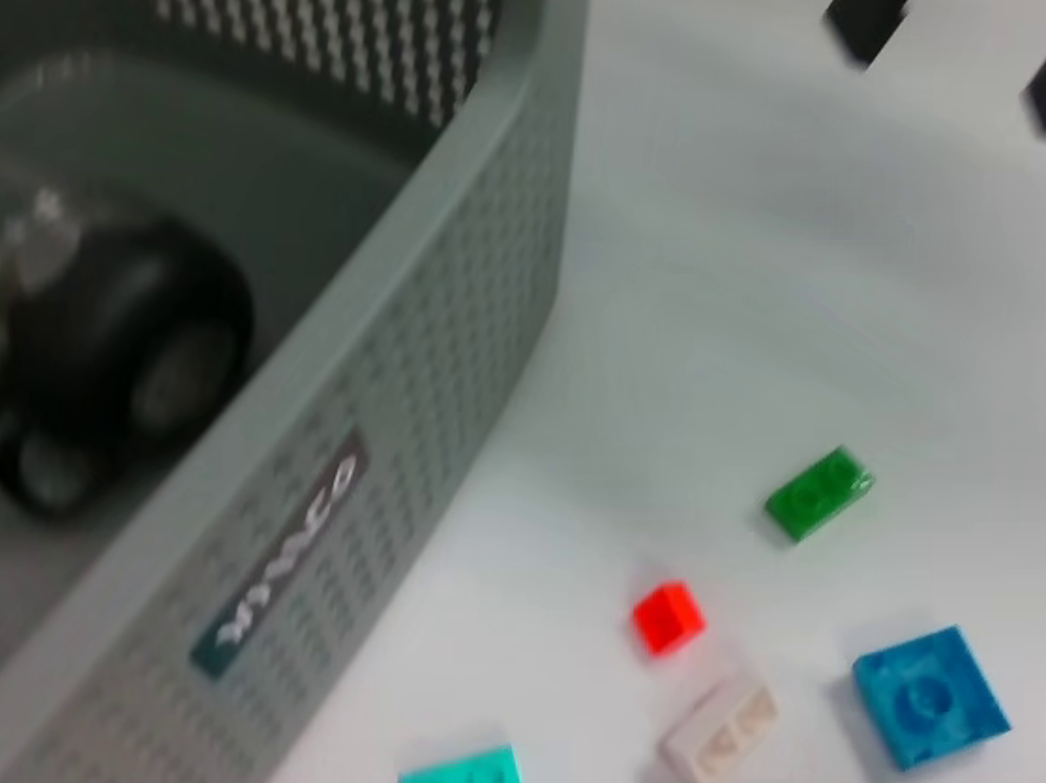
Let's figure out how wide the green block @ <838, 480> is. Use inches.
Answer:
~0.6 in
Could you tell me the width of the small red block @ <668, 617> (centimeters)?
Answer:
~1.8 cm
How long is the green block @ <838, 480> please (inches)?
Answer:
~1.3 in
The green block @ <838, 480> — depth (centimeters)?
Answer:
~35.1 cm
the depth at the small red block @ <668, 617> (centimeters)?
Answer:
~32.4 cm
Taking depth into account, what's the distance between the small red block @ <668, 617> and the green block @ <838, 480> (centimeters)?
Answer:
~7.2 cm
